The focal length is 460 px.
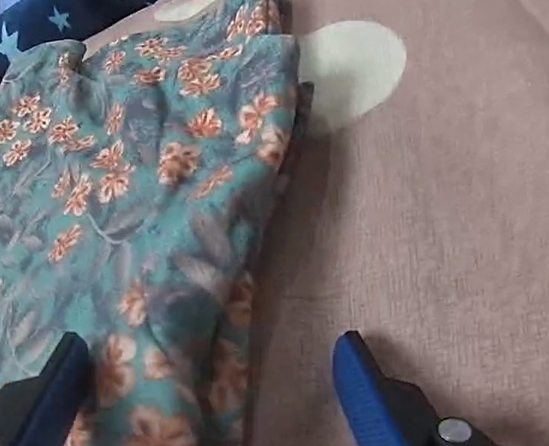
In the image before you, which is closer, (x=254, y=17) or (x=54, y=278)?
(x=54, y=278)

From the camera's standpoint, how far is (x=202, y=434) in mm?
102

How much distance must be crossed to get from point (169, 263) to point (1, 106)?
22.1 centimetres

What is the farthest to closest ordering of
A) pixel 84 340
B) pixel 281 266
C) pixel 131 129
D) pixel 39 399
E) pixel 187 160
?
1. pixel 131 129
2. pixel 187 160
3. pixel 281 266
4. pixel 84 340
5. pixel 39 399

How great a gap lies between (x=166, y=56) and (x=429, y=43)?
141 millimetres

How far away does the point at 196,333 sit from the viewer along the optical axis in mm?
115

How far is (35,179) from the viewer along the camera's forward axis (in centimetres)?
21.6

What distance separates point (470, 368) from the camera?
0.337 feet

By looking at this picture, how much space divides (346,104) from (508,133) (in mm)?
63

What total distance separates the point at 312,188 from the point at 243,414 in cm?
7.6

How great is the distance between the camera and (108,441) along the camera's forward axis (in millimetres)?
98

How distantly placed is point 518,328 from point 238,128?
0.379ft

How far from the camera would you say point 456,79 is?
0.156 m

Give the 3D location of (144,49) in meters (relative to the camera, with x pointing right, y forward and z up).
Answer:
(-0.075, 0.252, 0.103)

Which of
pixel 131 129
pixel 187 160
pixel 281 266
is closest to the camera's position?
pixel 281 266

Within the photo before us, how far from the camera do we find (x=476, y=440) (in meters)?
0.073

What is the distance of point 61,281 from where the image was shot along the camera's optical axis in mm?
151

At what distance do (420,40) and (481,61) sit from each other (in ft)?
0.103

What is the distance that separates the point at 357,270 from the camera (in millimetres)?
131

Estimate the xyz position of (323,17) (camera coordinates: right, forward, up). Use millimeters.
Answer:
(27, 219, 104)

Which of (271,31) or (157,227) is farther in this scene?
(271,31)

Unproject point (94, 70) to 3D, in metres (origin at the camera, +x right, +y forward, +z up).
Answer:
(-0.110, 0.261, 0.096)
